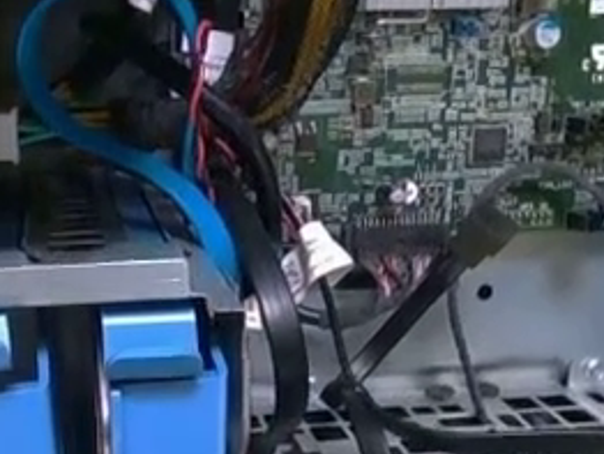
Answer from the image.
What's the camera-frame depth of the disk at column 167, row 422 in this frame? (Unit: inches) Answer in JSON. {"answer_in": 6.1}
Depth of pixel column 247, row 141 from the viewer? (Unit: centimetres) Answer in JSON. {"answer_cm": 20.8}
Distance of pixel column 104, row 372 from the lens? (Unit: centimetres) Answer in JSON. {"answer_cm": 14.8}
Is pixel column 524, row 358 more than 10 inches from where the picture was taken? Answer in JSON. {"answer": true}
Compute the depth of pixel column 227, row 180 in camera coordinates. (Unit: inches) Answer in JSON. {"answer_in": 8.2}
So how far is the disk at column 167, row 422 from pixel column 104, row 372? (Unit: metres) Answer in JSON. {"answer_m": 0.015}
